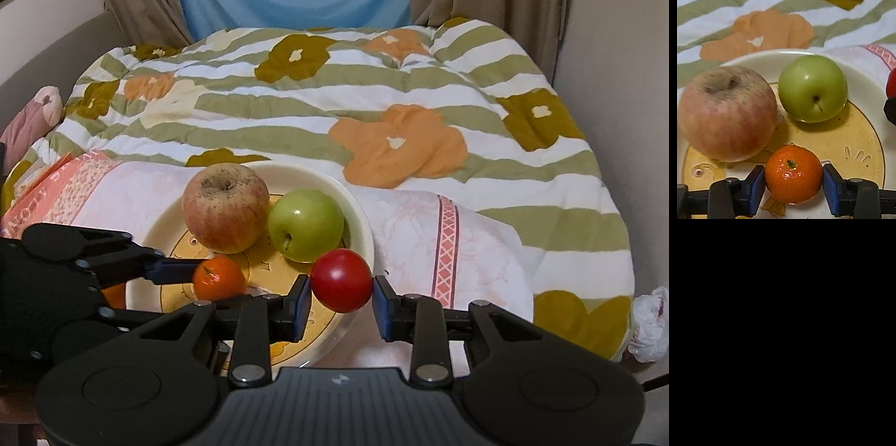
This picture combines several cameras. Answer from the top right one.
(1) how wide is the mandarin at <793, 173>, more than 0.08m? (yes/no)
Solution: no
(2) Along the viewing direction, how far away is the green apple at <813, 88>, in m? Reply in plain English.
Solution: Looking through the camera, the green apple at <813, 88> is about 0.174m away.
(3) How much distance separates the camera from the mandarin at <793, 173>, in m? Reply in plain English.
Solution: Relative to the camera, the mandarin at <793, 173> sits at a depth of 0.133m.
